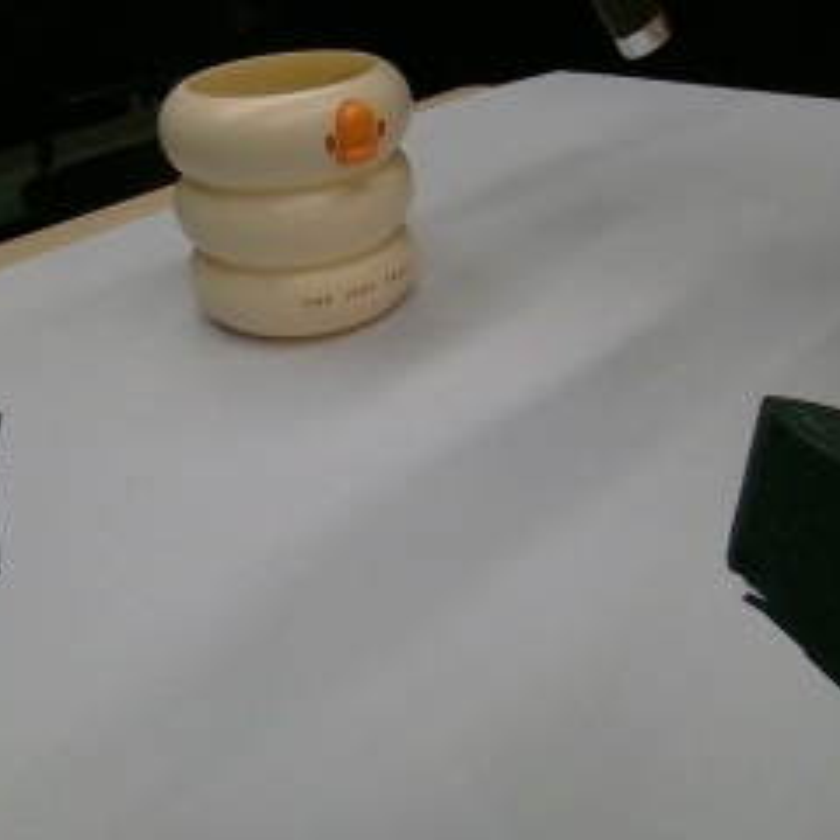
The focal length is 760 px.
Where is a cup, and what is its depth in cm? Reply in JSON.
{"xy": [285, 124], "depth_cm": 27.4}
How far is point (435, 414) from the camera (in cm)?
27.8
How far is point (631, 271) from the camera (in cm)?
35.4
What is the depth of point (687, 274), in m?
0.347
